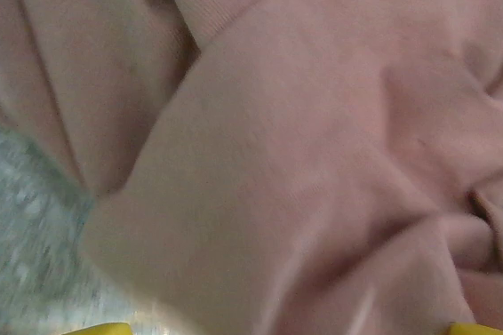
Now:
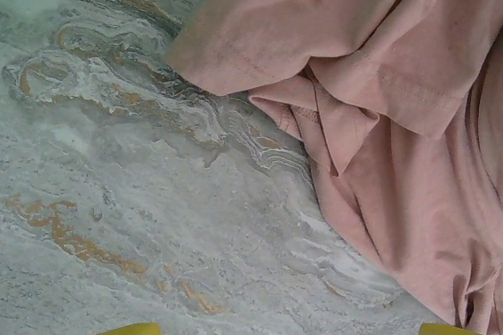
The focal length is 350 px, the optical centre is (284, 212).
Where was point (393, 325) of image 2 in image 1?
out of view
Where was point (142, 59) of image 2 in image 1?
out of view
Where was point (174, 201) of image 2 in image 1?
out of view
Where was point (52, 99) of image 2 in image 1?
out of view
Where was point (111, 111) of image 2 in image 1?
out of view
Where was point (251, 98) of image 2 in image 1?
out of view
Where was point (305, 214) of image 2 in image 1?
out of view
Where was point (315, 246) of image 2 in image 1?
out of view
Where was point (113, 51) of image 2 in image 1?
out of view
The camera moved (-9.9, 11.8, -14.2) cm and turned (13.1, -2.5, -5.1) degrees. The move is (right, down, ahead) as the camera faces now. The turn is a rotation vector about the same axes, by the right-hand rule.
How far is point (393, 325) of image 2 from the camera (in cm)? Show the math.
In image 1: out of view, so can't triangulate
Depth ~ 29.0 cm
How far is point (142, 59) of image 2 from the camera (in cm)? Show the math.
In image 1: out of view, so can't triangulate
Depth ~ 17.9 cm
